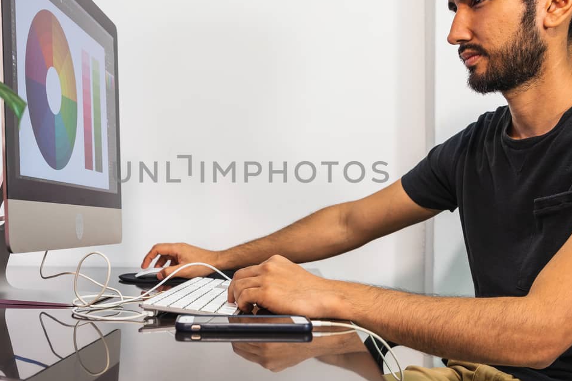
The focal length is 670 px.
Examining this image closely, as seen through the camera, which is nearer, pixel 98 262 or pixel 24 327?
pixel 24 327

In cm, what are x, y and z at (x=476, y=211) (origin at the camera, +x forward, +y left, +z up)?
(148, -41, -4)

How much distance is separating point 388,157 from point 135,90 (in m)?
0.85

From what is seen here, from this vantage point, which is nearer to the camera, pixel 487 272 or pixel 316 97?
pixel 487 272

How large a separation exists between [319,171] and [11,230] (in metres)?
1.34

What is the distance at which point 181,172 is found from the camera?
84.7 inches

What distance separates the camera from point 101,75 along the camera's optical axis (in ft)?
4.77

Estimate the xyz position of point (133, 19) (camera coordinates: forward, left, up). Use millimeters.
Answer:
(2148, 499, 561)

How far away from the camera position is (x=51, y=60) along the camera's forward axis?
110cm

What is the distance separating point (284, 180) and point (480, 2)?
883 mm

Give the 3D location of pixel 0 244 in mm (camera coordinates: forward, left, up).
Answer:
(1183, 514, -98)

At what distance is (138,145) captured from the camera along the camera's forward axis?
7.06ft

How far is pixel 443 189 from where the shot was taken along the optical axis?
1667mm

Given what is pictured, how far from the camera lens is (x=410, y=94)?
7.01 feet

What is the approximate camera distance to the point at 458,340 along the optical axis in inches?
38.6

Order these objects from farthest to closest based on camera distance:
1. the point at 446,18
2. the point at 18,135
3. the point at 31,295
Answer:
the point at 446,18 → the point at 31,295 → the point at 18,135

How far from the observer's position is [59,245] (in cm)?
109

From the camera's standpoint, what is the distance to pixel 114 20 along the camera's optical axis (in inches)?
84.2

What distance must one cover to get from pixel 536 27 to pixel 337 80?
785 millimetres

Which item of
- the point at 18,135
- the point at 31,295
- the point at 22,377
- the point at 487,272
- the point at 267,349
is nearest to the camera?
the point at 22,377

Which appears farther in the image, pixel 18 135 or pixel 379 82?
pixel 379 82

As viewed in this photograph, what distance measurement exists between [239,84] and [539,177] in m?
1.09

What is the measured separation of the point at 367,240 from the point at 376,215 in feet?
0.26
